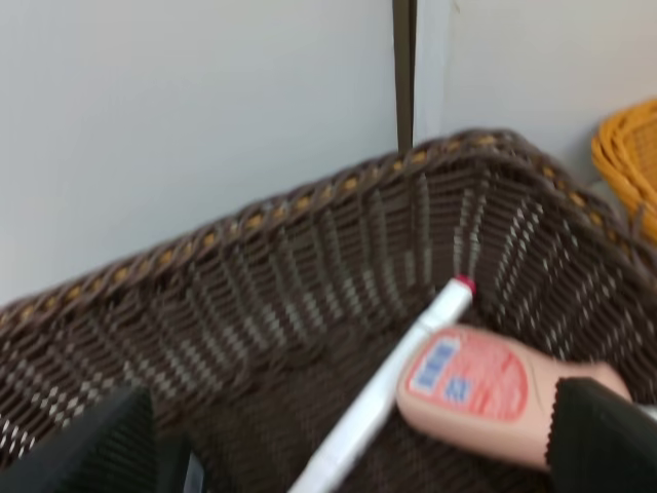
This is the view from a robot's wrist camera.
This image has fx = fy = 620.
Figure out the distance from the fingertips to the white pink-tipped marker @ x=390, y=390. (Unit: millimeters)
173
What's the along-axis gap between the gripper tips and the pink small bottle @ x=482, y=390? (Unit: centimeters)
11.5
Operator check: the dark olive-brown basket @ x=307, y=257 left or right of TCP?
left
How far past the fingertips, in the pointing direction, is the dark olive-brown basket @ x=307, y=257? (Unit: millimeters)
168
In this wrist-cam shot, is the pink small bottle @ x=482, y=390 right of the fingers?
Yes
